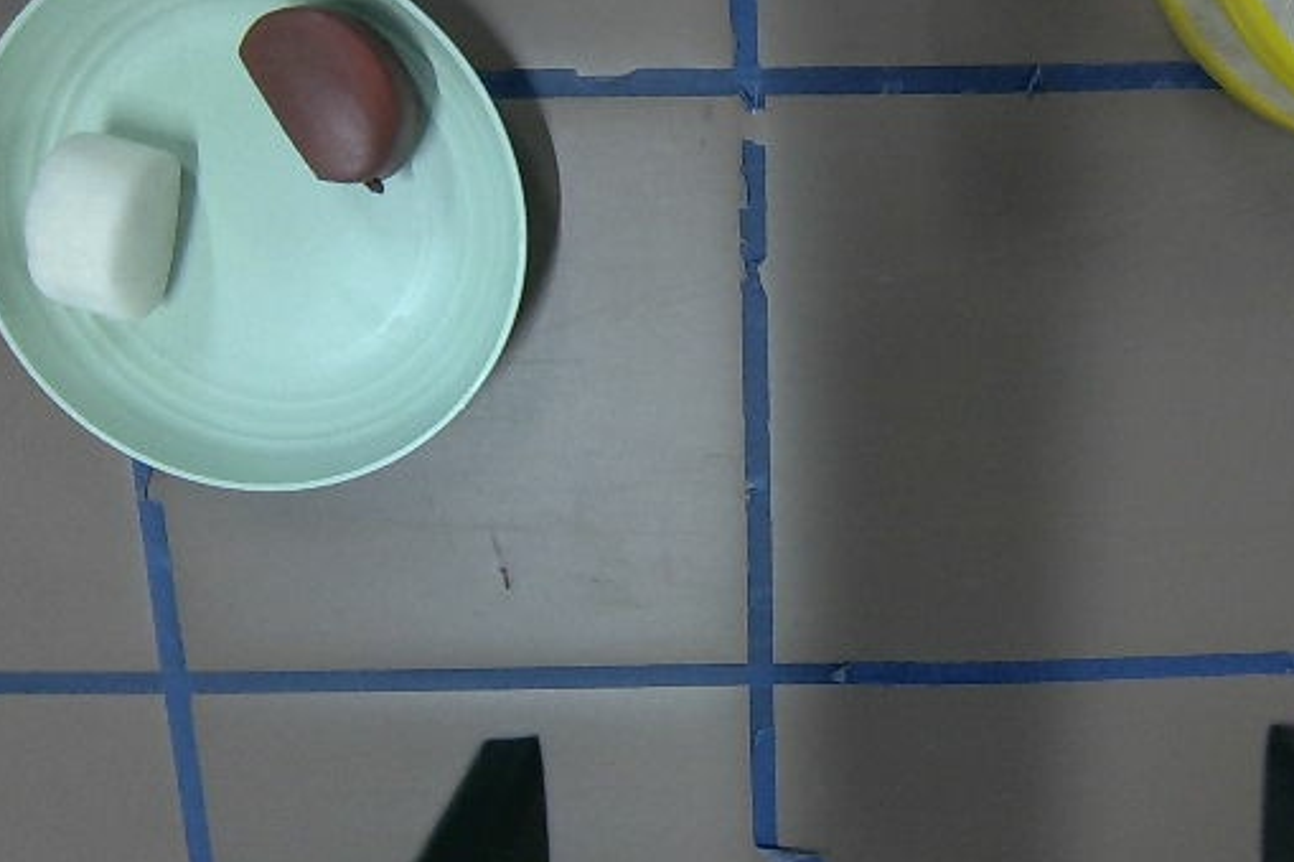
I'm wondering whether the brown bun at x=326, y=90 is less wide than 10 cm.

yes

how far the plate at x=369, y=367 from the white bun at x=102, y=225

10.1 cm

